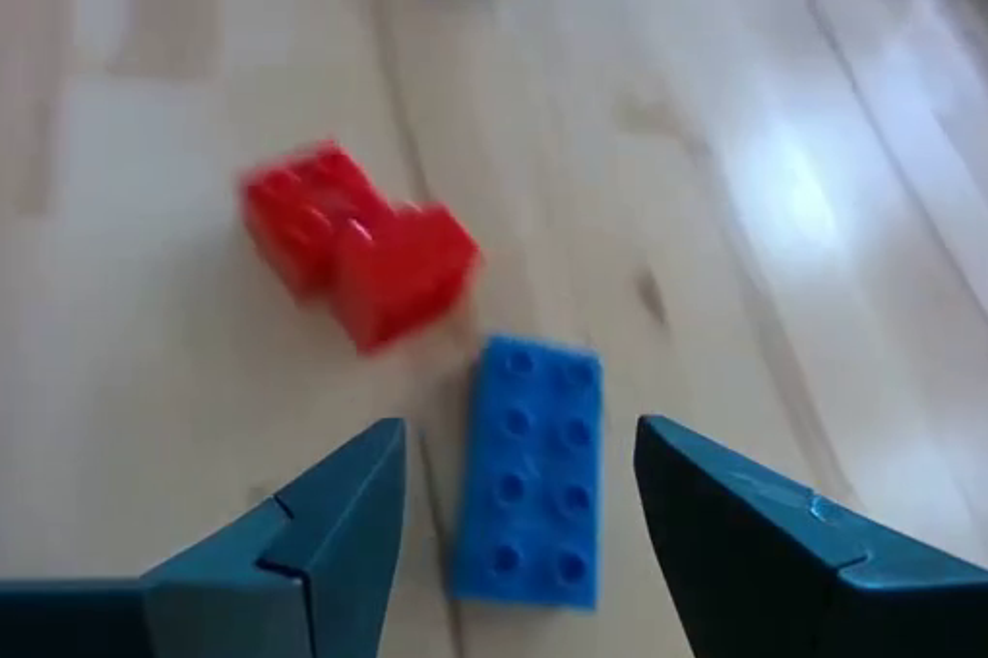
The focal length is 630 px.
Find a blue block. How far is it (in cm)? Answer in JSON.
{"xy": [525, 542], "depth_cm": 14.7}
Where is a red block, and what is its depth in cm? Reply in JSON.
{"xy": [405, 264], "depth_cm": 15.4}
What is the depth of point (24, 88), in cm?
17.8
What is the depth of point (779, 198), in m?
0.237
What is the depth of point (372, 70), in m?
0.213
